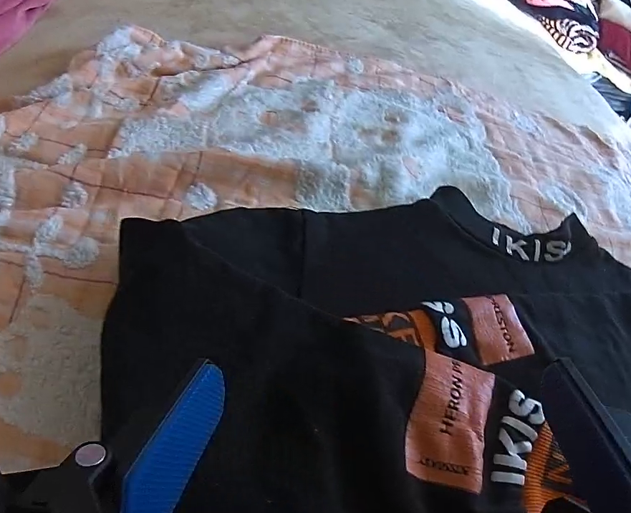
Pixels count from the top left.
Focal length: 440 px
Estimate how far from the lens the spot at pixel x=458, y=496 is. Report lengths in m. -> About 0.164 metres.
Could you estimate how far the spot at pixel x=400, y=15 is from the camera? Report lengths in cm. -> About 73.6 centimetres.
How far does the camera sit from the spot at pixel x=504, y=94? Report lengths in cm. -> About 60.0 centimetres.
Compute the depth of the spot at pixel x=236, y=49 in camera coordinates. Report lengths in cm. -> About 43.4 centimetres.
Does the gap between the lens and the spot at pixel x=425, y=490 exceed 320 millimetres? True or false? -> False.
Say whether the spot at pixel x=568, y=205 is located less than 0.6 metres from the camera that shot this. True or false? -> True.
